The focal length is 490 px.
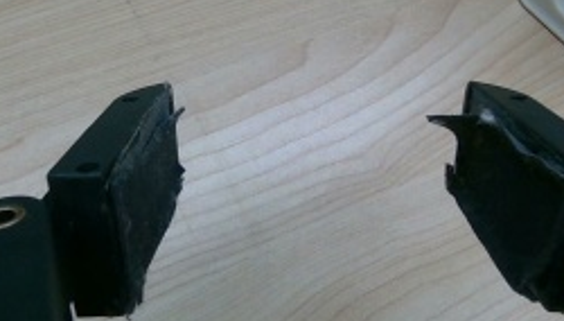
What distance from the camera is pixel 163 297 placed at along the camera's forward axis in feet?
0.57

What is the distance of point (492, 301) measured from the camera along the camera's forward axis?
18.2cm

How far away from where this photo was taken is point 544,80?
0.24 metres

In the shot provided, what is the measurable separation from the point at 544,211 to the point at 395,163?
127 mm

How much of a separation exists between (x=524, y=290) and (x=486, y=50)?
0.611 feet

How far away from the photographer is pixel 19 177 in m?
0.19

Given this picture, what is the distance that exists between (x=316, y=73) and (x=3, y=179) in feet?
0.46

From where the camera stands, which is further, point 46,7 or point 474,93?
point 46,7

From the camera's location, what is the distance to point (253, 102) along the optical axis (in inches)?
8.61

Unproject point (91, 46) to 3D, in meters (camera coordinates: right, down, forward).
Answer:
(-0.090, -0.054, 0.228)

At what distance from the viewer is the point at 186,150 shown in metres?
0.20

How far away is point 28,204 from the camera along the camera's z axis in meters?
0.08

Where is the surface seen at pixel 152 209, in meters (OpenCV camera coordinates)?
(-0.025, 0.009, 0.094)

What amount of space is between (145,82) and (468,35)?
0.16m

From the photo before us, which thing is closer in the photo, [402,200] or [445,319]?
[445,319]

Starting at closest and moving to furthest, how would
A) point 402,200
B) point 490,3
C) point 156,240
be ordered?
1. point 156,240
2. point 402,200
3. point 490,3

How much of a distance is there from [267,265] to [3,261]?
0.12 m

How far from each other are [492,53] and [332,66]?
0.08 meters

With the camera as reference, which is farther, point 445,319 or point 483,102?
point 445,319

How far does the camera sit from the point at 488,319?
0.18 metres

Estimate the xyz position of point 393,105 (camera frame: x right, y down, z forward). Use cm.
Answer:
(5.1, -2.6, 22.4)

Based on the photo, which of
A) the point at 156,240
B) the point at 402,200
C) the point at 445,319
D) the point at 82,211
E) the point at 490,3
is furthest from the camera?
the point at 490,3

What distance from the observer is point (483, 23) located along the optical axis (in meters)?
0.25
